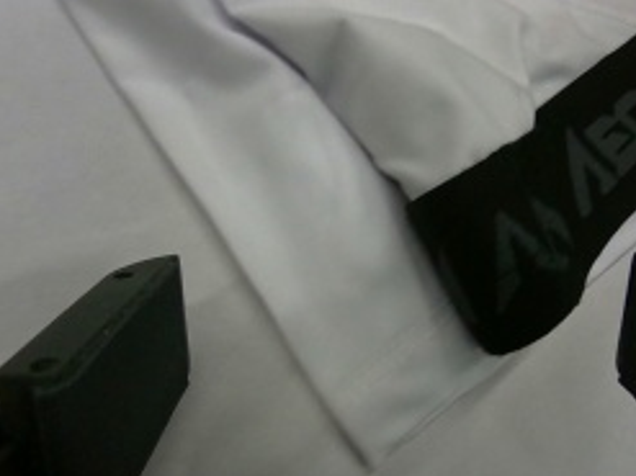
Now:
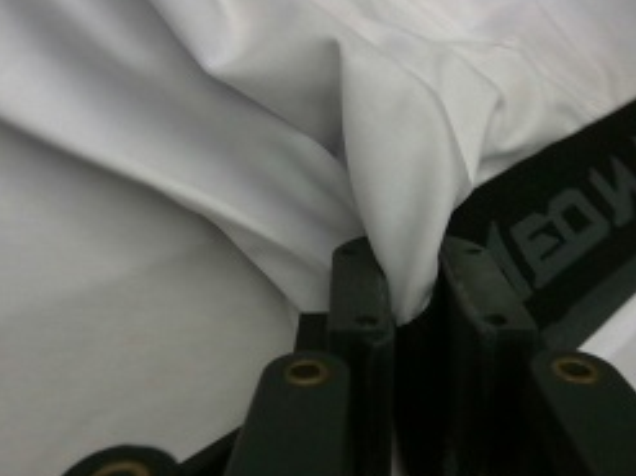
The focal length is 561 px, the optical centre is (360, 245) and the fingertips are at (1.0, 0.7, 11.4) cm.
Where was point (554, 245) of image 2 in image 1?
[627, 140]
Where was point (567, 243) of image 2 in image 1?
out of view
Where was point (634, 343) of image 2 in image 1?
out of view
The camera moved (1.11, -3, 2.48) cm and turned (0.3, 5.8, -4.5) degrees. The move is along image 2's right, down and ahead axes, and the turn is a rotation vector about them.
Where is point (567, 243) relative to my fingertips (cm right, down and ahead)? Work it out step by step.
Match in image 1: out of view, so can't triangulate
Depth by eye ≈ 12.3 cm
Right of the camera = (x - centre x) * depth / focal length = (567 - 360) * 12.3 / 561 = 4.5 cm
Down from the camera = (y - centre y) * depth / focal length = (243 - 245) * 12.3 / 561 = 0.0 cm
From the fingertips = (right, down, depth) - fingertips = (4.5, 0.0, 12.3) - (1.0, 0.7, 11.4) = (3.5, -0.7, 0.9) cm
Between the fingers? maybe
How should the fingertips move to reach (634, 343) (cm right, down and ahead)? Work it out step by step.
Match in image 1: out of view, so can't triangulate
Depth by eye ≈ 15.5 cm
Right of the camera = (x - centre x) * depth / focal length = (634 - 360) * 15.5 / 561 = 7.6 cm
Down from the camera = (y - centre y) * depth / focal length = (343 - 245) * 15.5 / 561 = 2.7 cm
From the fingertips = (right, down, depth) - fingertips = (7.6, 2.7, 15.5) - (1.0, 0.7, 11.4) = (6.6, 2.0, 4.1) cm
Between the fingers? no
